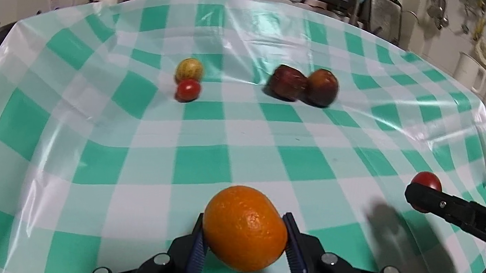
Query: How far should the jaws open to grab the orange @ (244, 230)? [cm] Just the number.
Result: 3.6
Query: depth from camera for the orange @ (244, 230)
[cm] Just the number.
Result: 8.8
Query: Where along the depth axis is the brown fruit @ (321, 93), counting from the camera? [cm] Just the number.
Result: 32.5
